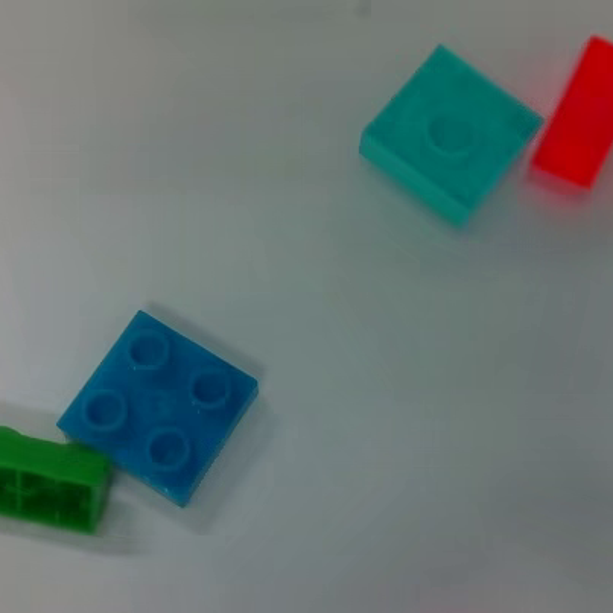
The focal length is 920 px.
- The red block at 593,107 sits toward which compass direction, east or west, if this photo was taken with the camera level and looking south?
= west
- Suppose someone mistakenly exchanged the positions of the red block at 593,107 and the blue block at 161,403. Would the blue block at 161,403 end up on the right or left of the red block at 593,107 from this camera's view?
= right
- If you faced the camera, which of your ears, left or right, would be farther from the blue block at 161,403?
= left
